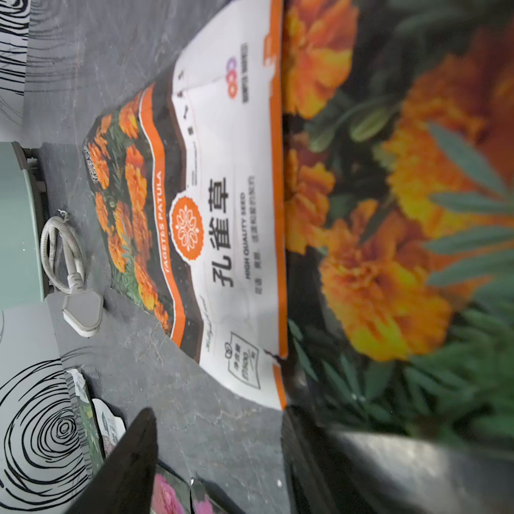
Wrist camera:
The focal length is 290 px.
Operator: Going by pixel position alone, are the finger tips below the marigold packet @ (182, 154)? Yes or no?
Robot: Yes.
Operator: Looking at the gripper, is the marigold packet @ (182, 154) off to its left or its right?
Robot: Left.
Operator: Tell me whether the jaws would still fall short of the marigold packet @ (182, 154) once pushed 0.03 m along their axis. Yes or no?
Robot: Yes.
